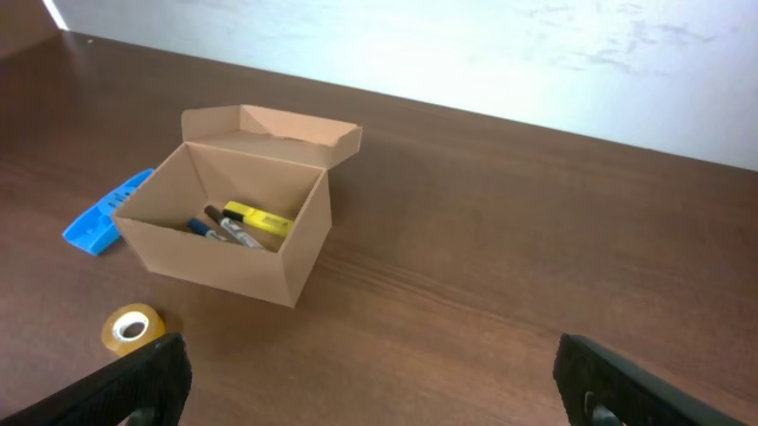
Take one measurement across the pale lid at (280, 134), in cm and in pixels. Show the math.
Actual span ≈ 23.3 cm
Opposite edges: (182, 117), (358, 149)
Span in the image = √((358 − 182)² + (149 − 117)²) = 179 px
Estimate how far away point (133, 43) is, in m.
0.901
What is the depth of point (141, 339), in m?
0.395
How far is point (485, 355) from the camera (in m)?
0.406
